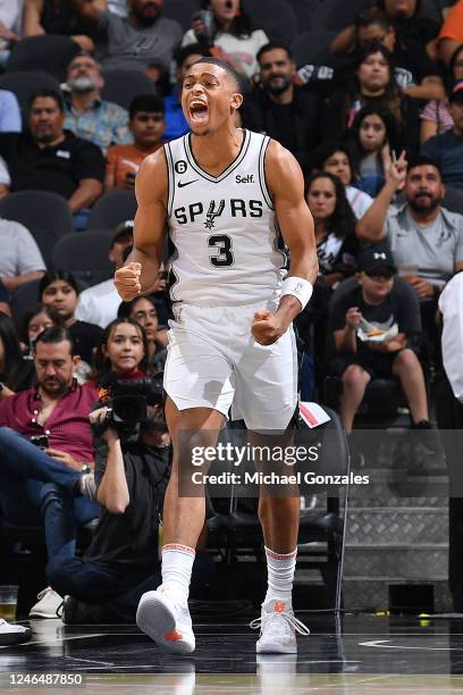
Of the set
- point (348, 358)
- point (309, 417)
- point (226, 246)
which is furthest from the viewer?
point (348, 358)

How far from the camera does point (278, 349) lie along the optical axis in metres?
8.14

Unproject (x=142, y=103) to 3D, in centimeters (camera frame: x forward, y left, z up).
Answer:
(1691, 70, 191)

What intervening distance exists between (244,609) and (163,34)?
10058mm

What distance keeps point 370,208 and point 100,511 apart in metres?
4.17

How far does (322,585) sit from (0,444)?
1822 millimetres

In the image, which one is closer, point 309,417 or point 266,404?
point 266,404

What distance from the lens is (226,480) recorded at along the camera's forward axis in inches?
440

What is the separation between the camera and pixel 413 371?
12733 millimetres

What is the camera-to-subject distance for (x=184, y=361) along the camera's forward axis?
7977 millimetres

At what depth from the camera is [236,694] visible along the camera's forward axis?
5927 mm

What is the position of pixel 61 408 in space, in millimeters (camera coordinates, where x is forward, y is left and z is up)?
(11855, 933, -334)

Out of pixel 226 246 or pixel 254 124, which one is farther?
pixel 254 124

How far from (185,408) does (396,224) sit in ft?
23.6

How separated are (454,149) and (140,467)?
618cm

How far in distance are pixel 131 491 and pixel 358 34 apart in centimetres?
852

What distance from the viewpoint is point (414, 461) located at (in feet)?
41.2

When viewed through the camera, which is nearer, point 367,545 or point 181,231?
point 181,231

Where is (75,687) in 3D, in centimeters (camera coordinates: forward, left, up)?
(617, 45, -97)

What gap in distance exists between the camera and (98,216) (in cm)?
1622

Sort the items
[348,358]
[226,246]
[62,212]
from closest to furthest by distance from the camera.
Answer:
[226,246] < [348,358] < [62,212]

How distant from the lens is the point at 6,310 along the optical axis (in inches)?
569

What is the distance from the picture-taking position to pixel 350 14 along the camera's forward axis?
2023 cm
